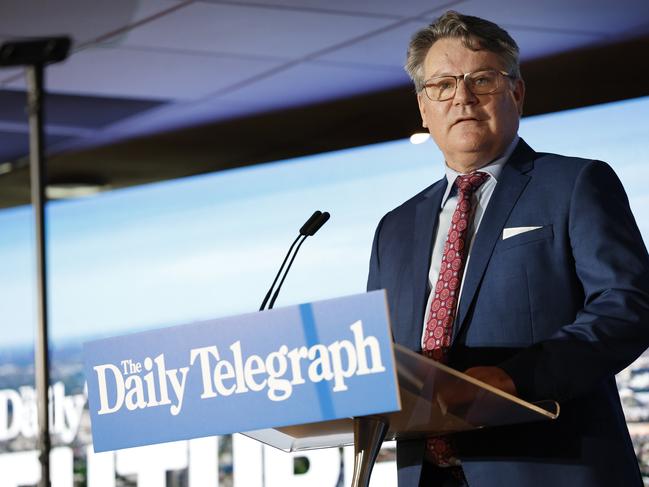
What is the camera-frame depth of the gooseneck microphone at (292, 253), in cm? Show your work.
Edge pixels: (322, 211), (258, 310)
Actual size parallel to the image plane ≈ 16.8 cm
Apparent size = √((322 − 258)² + (310 − 211)²) = 118 px
Focal length ≈ 2450 px
Distance from the camera = focal length × actual size / apparent size = 2450 × 16.8 / 118 = 348.8 cm
